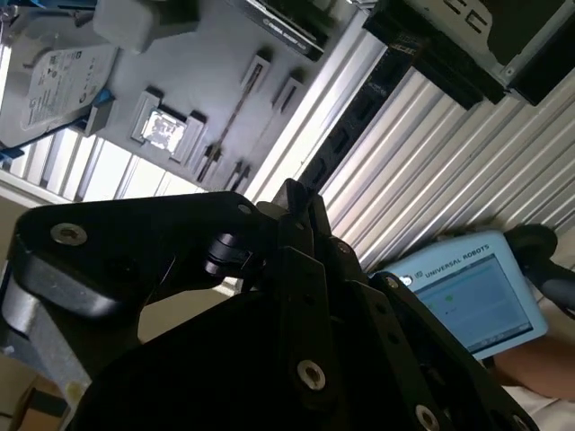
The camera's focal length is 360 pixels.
hey which is further back, the surface at x=21, y=273 or the surface at x=151, y=136
the surface at x=151, y=136
I'd like to know how much farther the surface at x=22, y=159 is than the surface at x=79, y=291 from where the camera is.
~12.8 in
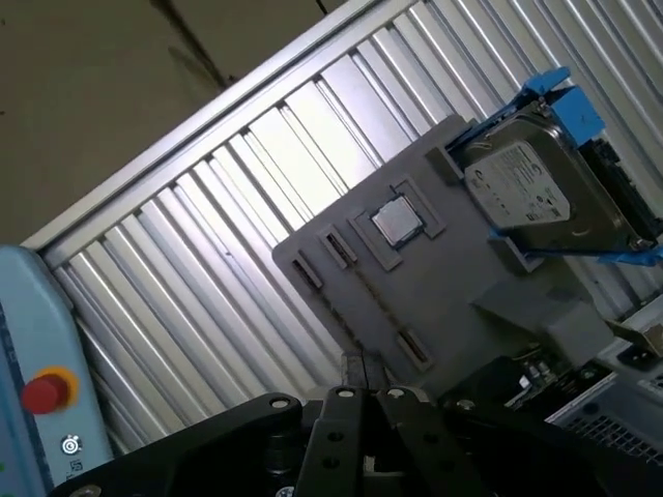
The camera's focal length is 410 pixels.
hey which is further back, the surface at x=604, y=310 or the surface at x=323, y=405
the surface at x=604, y=310
I'd like to know how much farther the surface at x=219, y=44 is than the surface at x=559, y=114 from where the camera is.
~33.3 in
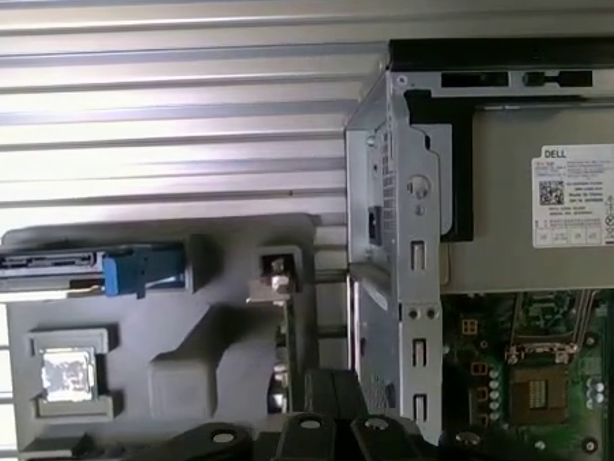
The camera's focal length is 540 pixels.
I'd like to know how much farther the surface at x=217, y=87 is than the surface at x=483, y=442 from where the camera is.
~10.4 in
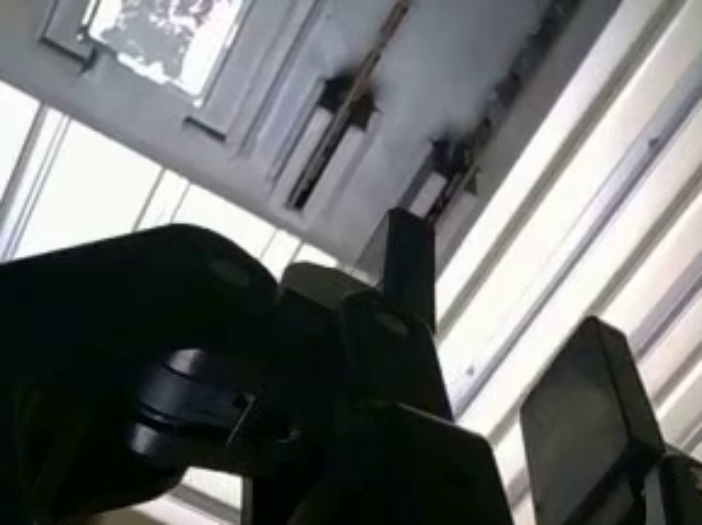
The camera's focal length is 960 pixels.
I'd like to know how much farther the surface at x=591, y=78 is than the surface at x=59, y=441 from where the camera is.
~7.6 in
